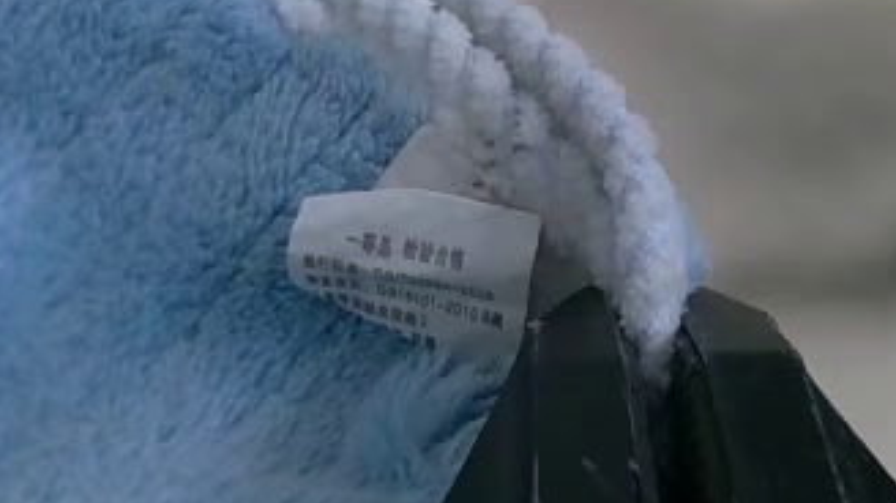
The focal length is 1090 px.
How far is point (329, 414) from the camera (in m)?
0.109
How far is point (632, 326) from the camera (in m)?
0.085
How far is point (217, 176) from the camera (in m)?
0.120
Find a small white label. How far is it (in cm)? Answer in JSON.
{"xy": [416, 263], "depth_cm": 10.9}
